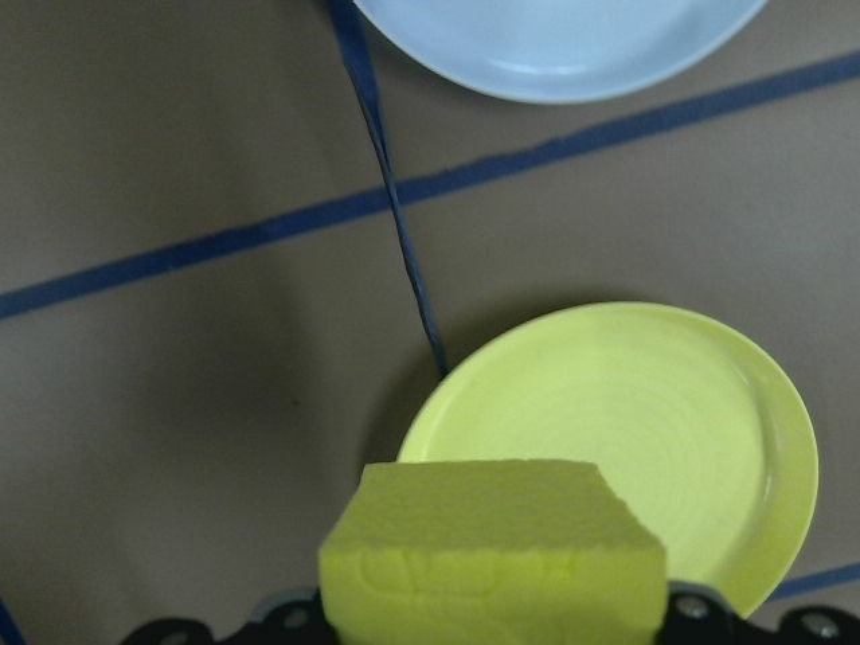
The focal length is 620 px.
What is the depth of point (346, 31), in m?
0.238
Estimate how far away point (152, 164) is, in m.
0.248
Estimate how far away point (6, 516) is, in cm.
28.7
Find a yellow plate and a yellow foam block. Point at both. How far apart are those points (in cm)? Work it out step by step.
Yellow plate: pixel (672, 417), depth ≈ 28.4 cm
Yellow foam block: pixel (491, 551), depth ≈ 10.6 cm
Difference across the image ≈ 9.9 cm
Depth difference = 28.4 - 10.6 = 17.8 cm
Distance = √(difference across the image² + depth difference²) = √(9.9² + 17.8²) = 20.4 cm
